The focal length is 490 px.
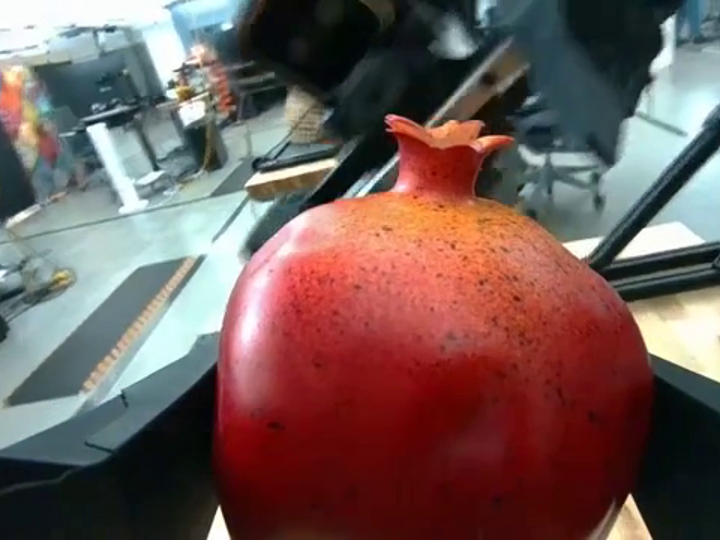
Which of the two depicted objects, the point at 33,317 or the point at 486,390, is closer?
the point at 486,390

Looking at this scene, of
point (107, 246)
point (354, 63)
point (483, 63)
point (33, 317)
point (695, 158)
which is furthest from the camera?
point (107, 246)

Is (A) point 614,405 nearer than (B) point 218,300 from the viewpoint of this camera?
Yes

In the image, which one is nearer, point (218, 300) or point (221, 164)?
point (218, 300)

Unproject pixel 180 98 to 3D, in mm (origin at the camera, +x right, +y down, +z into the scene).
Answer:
(-1913, -1840, 5303)

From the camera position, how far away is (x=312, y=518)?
68 mm

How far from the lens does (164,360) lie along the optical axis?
244.6cm

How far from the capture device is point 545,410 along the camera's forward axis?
6.6 cm

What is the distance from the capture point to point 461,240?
0.076 m

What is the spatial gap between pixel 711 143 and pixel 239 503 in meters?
0.596

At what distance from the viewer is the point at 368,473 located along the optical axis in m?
0.065

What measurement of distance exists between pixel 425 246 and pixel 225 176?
220.85 inches

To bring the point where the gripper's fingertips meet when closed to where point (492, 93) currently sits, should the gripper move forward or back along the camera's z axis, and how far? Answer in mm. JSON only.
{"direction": "forward", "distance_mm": 83}

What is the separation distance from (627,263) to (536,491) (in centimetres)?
64.0

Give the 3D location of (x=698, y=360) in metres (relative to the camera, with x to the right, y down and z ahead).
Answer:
(0.344, 0.092, 0.471)

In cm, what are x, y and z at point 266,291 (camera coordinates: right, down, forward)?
(-1.4, 0.3, 7.6)

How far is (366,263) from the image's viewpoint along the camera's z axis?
0.073 metres

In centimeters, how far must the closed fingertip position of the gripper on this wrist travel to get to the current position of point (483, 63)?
13.5

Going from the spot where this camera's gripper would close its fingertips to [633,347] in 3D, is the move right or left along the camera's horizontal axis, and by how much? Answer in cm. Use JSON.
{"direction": "right", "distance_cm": 2.9}

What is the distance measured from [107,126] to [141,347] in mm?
3584

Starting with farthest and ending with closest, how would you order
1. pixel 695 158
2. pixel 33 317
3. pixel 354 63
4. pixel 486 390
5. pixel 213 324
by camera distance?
pixel 33 317
pixel 213 324
pixel 695 158
pixel 354 63
pixel 486 390

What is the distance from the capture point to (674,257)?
0.600 meters

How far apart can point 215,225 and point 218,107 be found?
6.434ft

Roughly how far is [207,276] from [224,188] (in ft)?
7.028

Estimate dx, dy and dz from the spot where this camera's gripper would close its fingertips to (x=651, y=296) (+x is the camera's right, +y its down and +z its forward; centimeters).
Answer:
(34.4, 1.2, 46.8)

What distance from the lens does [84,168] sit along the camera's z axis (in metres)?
5.556

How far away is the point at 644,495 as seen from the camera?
8.3 cm
